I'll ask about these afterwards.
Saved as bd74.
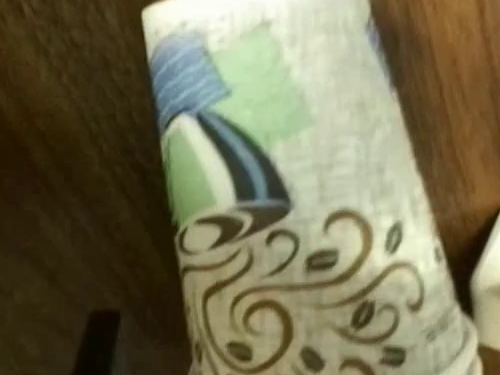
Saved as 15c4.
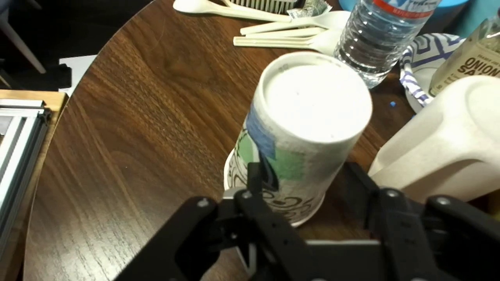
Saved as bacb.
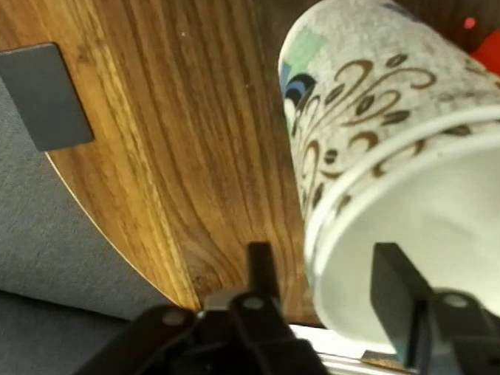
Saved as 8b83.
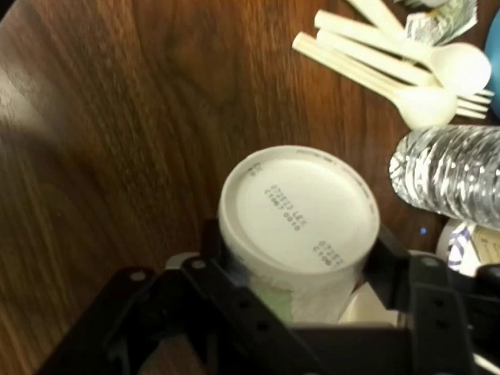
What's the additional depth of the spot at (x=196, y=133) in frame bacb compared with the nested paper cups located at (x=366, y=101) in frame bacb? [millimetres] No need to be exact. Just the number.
109
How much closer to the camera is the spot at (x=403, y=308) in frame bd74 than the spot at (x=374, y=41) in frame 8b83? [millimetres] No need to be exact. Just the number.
95
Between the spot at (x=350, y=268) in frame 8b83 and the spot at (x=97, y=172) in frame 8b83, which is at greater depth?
spot at (x=97, y=172) in frame 8b83
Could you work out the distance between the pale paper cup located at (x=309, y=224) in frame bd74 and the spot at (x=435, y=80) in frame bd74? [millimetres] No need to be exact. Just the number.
126
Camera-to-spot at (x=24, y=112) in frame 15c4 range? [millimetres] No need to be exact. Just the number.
485
